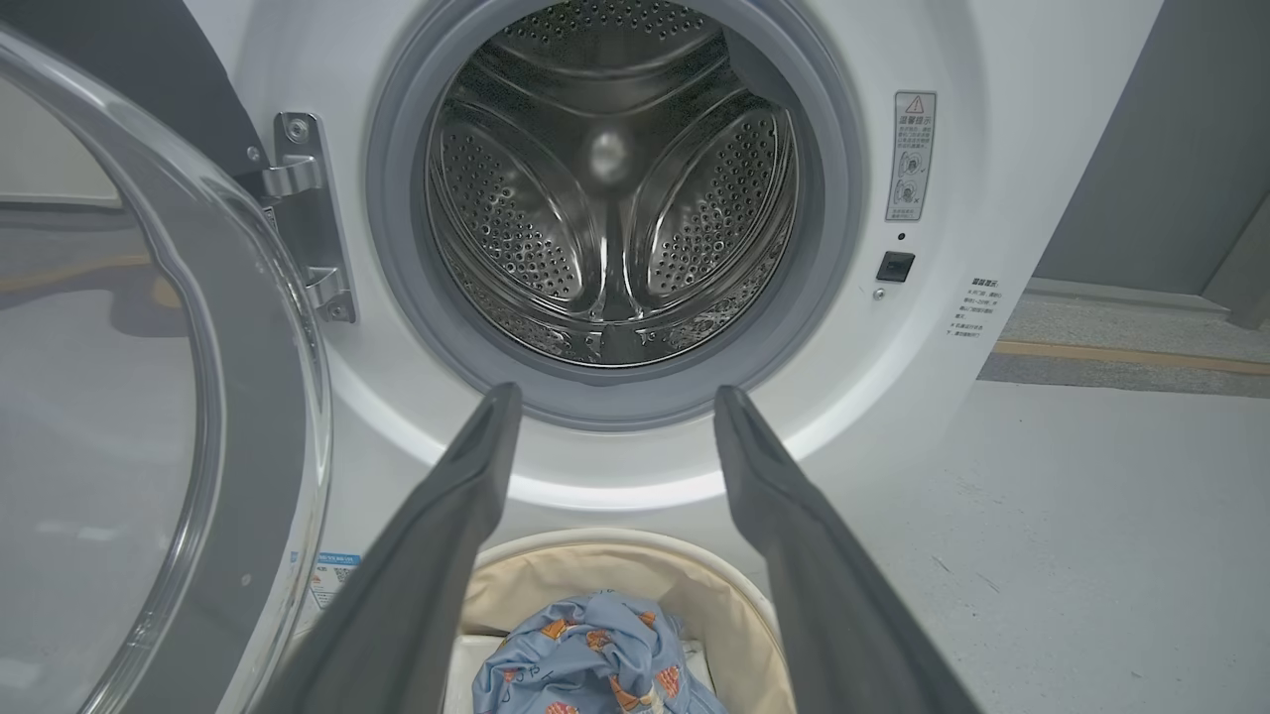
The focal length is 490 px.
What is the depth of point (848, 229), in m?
0.329
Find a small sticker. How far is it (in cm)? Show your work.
Location: (915, 102)
Endpoints: (906, 221), (916, 92)
Span in pixels = sqrt((916 - 906)^2 + (221 - 92)^2) = 129 px
Physical span ≈ 8.0 cm
Distance from the camera = focal length * physical span / span in pixels = 490 * 8.0 / 129 = 30.4 cm
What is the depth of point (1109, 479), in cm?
89.9
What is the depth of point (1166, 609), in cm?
66.1
